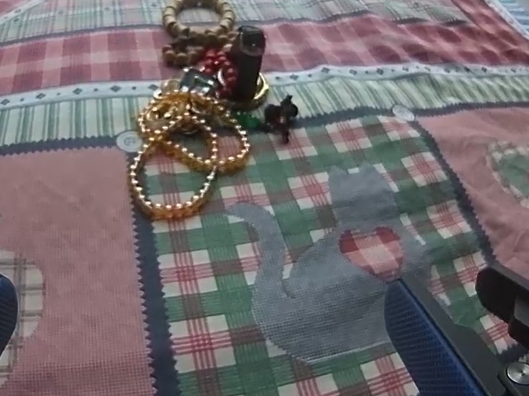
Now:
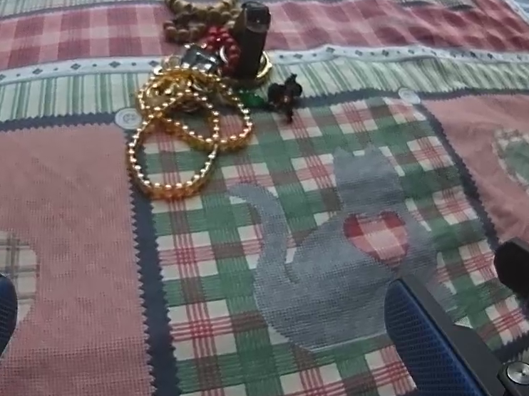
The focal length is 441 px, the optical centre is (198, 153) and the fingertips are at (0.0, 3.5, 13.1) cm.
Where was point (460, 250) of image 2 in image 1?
[455, 262]
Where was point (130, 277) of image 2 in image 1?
[132, 294]
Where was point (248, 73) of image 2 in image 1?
[245, 95]
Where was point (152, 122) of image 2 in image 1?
[153, 145]
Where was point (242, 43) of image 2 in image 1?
[239, 65]
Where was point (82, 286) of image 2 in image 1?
[86, 303]
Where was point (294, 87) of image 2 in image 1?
[290, 108]
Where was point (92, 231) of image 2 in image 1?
[95, 251]
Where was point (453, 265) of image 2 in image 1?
[447, 277]
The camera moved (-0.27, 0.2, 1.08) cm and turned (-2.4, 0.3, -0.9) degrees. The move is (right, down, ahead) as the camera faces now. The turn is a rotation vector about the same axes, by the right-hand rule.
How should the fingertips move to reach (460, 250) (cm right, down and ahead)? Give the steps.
In image 1: (455, 262)
Lens distortion: too large to triangulate
Depth ≈ 26.1 cm
Right of the camera ≈ 18.2 cm
Down from the camera ≈ 6.8 cm
Offset = (right, down, depth) - fingertips = (18.2, 6.8, 26.1) - (0.0, 3.5, 13.1) = (18.2, 3.3, 13.0) cm
Is that point where the fingertips would close? no
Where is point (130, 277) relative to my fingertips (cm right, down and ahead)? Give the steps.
In image 1: (132, 294)
Lens distortion: small
Without the rotation = (132, 294) rotated by (2.4, -0.3, 0.9) degrees = (128, 273)
Parallax in y = 273 - 277 = -4 px, too small to triangulate
Depth ≈ 23.8 cm
Right of the camera ≈ -3.8 cm
Down from the camera ≈ 7.0 cm
Offset = (right, down, depth) - fingertips = (-3.8, 7.0, 23.8) - (0.0, 3.5, 13.1) = (-3.8, 3.5, 10.7) cm
Is that point where the fingertips would close? no
